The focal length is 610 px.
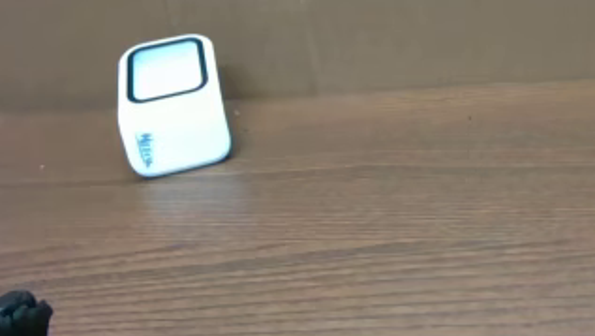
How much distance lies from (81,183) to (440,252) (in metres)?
0.34

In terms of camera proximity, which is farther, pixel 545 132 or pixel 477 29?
pixel 477 29

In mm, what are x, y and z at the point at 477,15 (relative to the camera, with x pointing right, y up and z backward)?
(177, 148, -569)

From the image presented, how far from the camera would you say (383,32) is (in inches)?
23.79

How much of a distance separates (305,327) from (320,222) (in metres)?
0.10

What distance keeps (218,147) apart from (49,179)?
0.548 ft

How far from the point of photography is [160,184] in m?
0.55

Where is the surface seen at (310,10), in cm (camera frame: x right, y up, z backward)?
(1.5, 16.2, -61.4)

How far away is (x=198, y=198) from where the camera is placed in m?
0.52

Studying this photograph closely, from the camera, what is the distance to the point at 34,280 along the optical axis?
460mm

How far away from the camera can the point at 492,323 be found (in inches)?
13.19

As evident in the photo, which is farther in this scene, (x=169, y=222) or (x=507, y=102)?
(x=507, y=102)

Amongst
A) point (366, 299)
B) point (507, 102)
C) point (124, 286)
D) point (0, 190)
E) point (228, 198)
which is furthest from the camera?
point (0, 190)

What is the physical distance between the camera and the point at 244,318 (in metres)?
0.38

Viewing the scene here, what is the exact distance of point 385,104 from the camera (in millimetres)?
604

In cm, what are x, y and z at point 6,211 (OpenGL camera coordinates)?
(-24.5, -3.5, -55.8)

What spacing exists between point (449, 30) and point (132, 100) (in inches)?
12.06

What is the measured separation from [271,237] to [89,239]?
147mm

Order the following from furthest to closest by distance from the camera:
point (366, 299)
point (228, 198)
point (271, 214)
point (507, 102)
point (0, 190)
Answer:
point (0, 190) → point (507, 102) → point (228, 198) → point (271, 214) → point (366, 299)

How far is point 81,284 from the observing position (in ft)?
1.46

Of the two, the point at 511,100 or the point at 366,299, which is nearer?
the point at 366,299

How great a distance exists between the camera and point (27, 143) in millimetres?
686

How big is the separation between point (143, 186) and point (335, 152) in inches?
6.62
